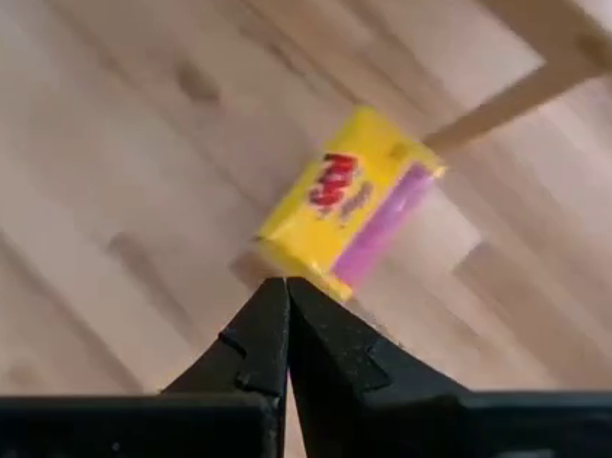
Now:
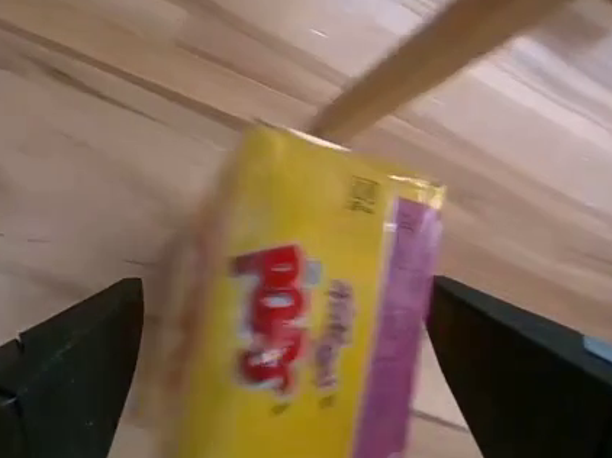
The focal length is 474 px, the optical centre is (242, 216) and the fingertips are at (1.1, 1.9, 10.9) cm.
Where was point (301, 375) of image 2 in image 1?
[334, 210]
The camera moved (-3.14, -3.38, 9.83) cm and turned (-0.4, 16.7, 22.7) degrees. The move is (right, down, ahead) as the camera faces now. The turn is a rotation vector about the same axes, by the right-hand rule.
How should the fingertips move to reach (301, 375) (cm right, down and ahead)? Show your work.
In image 1: (334, 210)
Lens distortion: small
With the camera's turn undone = (334, 210) rotated by (0.4, -16.7, -22.7) degrees = (188, 199)
Shift in y = 199 - 375 = -176 px
Pixels from centre = 199 - 216 = -17 px
Depth = (focal length · move down - pixels from centre · move ahead) / shift = (474 · (-3.38) - (-17) · 9.83) / (-176) = (-1602.12 - (-167.11)) / (-176) = -1435.01 / (-176) = 8.2 cm
Right of the camera = (x - centre x) · depth / focal length = (301 - 242) · 8.2 / 474 = 1.0 cm
Down from the camera = (y - centre y) · depth / focal length = (375 - 216) · 8.2 / 474 = 2.8 cm
From the fingertips = (right, down, depth) - fingertips = (1.0, 2.8, 8.2) - (1.1, 1.9, 10.9) = (-0.1, 0.9, -2.7) cm
Between the fingers? maybe
